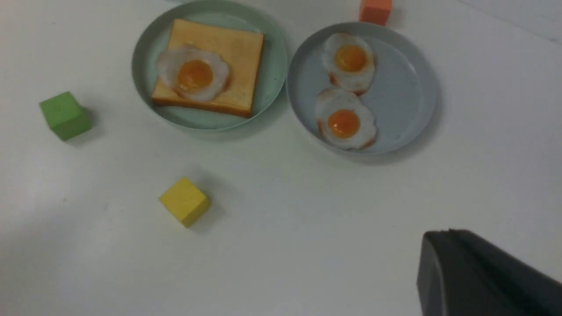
Input: Along the image's horizontal, which way should someone push the egg at (194, 73) to move it toward the green block at (67, 120), right or left?
Output: Left
Input: Suppose someone mistakenly exchanged the positions of the green block at (67, 120) and the egg at (194, 73). Would the egg at (194, 73) end up on the right or left of the green block at (67, 120) from this camera's view?
Output: Left
Input: Someone facing the camera is told to glance toward the yellow block at (184, 200). With 12 o'clock straight ahead, should they glance nearer 9 o'clock or 3 o'clock?
Output: 3 o'clock
